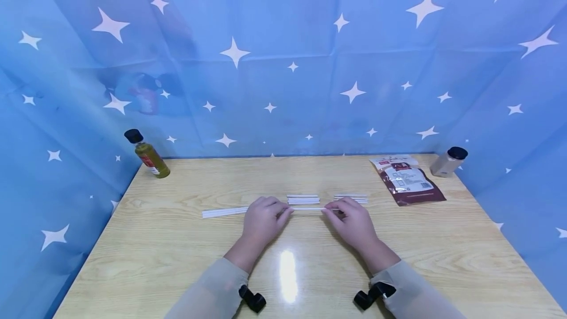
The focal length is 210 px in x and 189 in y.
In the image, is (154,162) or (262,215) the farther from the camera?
(154,162)

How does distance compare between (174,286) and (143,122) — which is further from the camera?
(143,122)

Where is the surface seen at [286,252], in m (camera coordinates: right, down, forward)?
(0.022, 0.240, 0.486)

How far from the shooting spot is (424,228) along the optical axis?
1.696 ft

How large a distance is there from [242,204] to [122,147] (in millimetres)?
395

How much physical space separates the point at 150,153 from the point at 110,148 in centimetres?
11.1

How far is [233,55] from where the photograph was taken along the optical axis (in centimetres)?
44.1

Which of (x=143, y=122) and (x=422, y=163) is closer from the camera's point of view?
(x=143, y=122)

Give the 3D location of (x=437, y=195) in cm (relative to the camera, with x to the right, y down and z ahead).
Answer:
(44.6, 11.0, 58.4)

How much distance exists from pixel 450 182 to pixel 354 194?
0.989 feet

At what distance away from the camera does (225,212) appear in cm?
55.9

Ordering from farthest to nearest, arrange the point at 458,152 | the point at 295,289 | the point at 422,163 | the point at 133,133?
the point at 422,163, the point at 458,152, the point at 133,133, the point at 295,289

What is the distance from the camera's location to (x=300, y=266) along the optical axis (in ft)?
1.527

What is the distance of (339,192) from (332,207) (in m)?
0.103

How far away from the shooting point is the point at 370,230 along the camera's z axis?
448 mm

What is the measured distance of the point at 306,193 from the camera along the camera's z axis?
0.599 m

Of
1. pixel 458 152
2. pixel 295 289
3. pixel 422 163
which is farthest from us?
pixel 422 163

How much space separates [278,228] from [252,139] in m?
0.301

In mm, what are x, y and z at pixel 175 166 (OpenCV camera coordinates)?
(-330, 25, 679)

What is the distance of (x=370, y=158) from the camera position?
68.0cm

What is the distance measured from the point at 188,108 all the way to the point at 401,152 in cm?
68.1

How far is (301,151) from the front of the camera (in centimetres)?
69.1

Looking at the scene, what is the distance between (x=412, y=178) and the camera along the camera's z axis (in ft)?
1.985
